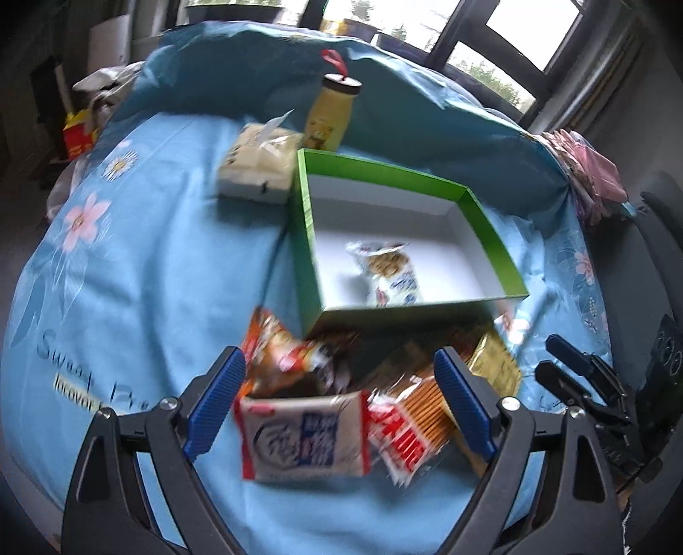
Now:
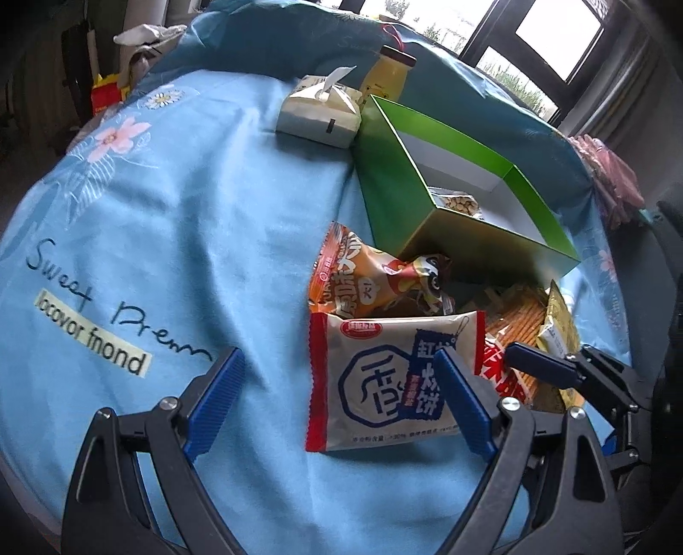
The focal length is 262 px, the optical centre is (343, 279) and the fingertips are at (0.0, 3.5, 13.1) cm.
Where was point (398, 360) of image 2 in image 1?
[292, 430]
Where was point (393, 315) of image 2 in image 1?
[292, 394]
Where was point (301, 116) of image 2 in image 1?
[236, 182]
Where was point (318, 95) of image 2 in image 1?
[250, 157]
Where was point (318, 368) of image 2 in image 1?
[242, 429]
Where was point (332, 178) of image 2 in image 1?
[263, 251]
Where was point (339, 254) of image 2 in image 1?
[257, 340]
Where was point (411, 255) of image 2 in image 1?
[319, 333]
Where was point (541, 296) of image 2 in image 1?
[473, 342]
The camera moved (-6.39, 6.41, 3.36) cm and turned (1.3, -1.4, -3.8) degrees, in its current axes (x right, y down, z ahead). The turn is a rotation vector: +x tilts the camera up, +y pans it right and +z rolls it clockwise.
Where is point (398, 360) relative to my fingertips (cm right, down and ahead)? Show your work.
Match in image 1: (292, 430)
Lens distortion: too large to triangulate
Depth ≈ 11.9 cm
Right of the camera ≈ 2.7 cm
Down from the camera ≈ 3.9 cm
Offset = (right, down, depth) - fingertips = (2.7, 3.9, 11.9) - (0.0, 3.5, 13.1) = (2.7, 0.4, -1.2) cm
If I closed now, would that point be between the fingertips? maybe
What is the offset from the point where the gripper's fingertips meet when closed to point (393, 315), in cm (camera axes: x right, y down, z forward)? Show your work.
Match in image 1: (292, 394)
Lens distortion: small
Without the rotation = (292, 394) rotated by (-1.3, 1.4, 3.8) degrees = (290, 397)
Shift in x = 290 - 393 = -103 px
Pixels from centre = 290 - 343 = -53 px
Depth = (focal length × move right - pixels from centre × move ahead) / shift = (262 × (-6.39) - (-53) × 3.36) / (-103) = (-1674.18 - (-178.08)) / (-103) = -1496.1 / (-103) = 14.5 cm
Right of the camera = (x - centre x) × depth / focal length = (393 - 343) × 14.5 / 262 = 2.8 cm
Down from the camera = (y - centre y) × depth / focal length = (315 - 279) × 14.5 / 262 = 2.0 cm
Offset = (right, down, depth) - fingertips = (2.8, 2.0, 14.5) - (0.0, 3.5, 13.1) = (2.8, -1.5, 1.4) cm
If I closed now, would that point be between the fingertips? no
